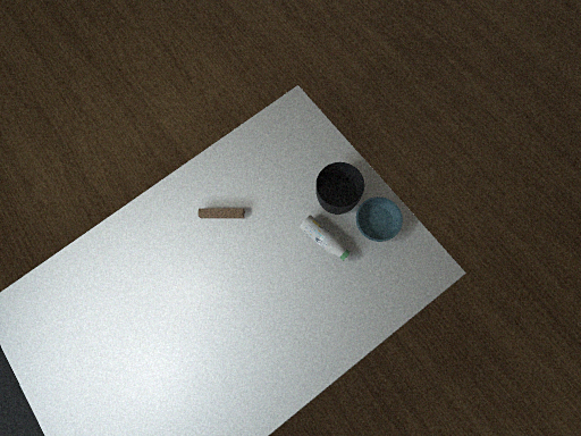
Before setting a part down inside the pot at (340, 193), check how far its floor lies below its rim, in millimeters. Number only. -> 87
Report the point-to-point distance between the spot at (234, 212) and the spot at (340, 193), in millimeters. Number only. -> 298
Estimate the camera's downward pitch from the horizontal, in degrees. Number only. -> 75
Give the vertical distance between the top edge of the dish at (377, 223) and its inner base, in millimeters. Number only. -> 28
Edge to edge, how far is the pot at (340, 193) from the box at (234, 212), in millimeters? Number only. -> 202
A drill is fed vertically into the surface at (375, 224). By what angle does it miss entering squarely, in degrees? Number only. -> 0
